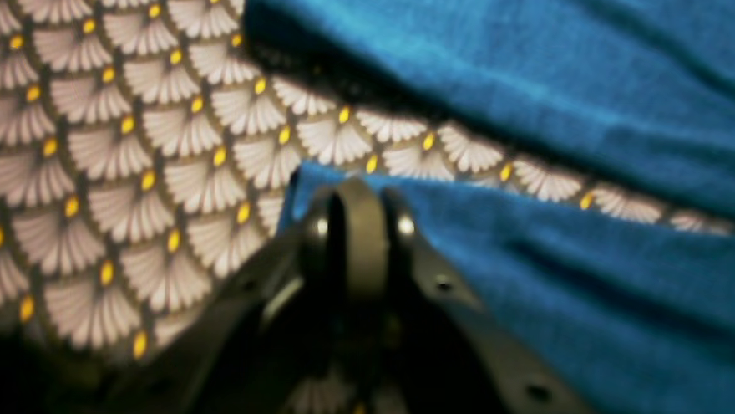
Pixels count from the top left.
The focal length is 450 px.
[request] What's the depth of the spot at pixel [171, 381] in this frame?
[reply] 6.0 centimetres
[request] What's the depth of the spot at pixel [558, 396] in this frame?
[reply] 6.1 centimetres
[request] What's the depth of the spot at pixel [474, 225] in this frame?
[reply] 18.5 centimetres
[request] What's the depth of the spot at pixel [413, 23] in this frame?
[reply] 23.1 centimetres
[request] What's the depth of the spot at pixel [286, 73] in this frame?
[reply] 20.8 centimetres
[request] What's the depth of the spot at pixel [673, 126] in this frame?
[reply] 23.0 centimetres
